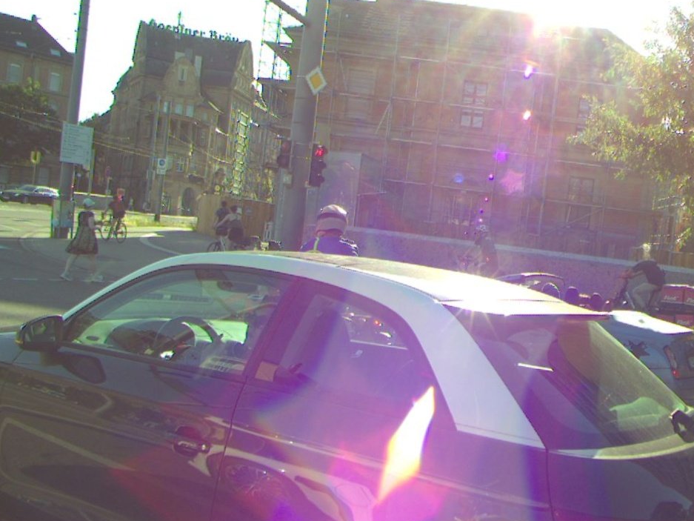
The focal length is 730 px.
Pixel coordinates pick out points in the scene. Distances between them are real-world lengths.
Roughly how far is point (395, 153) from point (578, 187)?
405 inches

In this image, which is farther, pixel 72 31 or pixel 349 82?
pixel 349 82

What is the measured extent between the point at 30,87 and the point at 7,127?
5.13 metres

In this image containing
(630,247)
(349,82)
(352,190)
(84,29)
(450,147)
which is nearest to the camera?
(84,29)

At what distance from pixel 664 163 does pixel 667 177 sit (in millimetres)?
189

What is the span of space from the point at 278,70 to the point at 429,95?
26.2 ft

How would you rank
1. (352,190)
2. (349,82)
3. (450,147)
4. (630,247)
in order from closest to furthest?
(352,190), (630,247), (450,147), (349,82)

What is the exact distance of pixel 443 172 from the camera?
37.6 m

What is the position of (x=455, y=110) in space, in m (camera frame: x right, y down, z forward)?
(5.69, -7.49, 37.52)

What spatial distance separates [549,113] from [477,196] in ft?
25.2

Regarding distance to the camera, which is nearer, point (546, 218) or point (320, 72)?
point (320, 72)

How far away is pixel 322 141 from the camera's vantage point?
78.1ft

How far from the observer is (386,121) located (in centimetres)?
3895

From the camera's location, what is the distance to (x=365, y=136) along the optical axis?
38.0m

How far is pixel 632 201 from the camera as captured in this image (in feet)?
120

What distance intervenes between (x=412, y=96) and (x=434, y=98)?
4.77 ft

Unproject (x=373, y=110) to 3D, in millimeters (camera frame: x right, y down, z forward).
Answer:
(1530, -7700, 39073)

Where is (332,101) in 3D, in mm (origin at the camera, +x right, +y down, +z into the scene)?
(-619, -8140, 39298)

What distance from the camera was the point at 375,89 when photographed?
38997mm

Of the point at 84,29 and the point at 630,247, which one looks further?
the point at 630,247

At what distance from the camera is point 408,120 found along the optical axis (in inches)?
1525

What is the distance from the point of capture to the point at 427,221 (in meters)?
37.7

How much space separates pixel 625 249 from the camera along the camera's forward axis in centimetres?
3313
